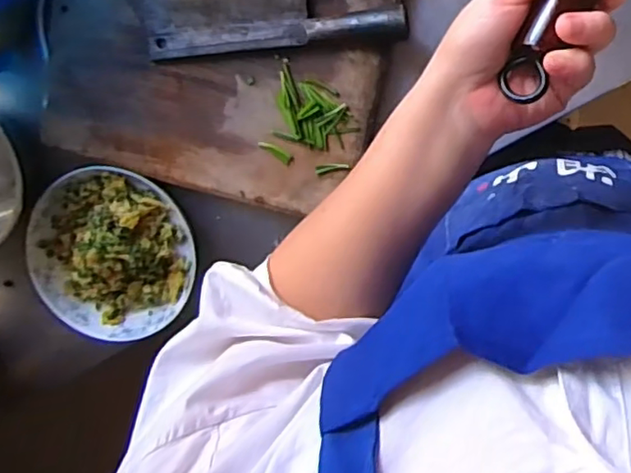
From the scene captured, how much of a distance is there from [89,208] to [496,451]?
1.911 feet

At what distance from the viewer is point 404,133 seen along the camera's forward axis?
1.156 feet

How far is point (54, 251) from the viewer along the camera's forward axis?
73.5 centimetres

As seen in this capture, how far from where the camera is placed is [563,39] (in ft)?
0.947

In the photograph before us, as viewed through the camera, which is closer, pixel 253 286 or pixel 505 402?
pixel 505 402

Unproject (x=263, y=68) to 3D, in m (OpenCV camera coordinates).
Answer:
(-0.051, -0.176, 0.610)

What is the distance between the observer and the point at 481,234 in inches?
18.36

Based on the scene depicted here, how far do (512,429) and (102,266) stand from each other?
0.553 meters

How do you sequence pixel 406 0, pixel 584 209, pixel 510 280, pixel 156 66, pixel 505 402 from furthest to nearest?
pixel 156 66, pixel 406 0, pixel 584 209, pixel 510 280, pixel 505 402

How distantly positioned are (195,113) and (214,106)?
0.024m

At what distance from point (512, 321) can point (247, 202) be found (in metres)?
0.446

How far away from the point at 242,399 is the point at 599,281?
0.196m

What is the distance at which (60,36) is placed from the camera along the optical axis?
656 mm

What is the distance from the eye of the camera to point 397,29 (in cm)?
53.7

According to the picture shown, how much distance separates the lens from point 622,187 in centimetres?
47.5

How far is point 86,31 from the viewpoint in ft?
2.113

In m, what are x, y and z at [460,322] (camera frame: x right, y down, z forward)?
(0.060, 0.034, 0.247)

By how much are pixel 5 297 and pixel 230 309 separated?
55.0cm

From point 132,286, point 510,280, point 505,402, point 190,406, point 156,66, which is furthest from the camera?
point 132,286

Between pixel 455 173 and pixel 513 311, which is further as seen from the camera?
pixel 455 173

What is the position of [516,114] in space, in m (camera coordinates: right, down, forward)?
(0.117, -0.071, 0.330)

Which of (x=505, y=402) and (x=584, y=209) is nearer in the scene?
(x=505, y=402)

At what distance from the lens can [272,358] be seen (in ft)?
1.196
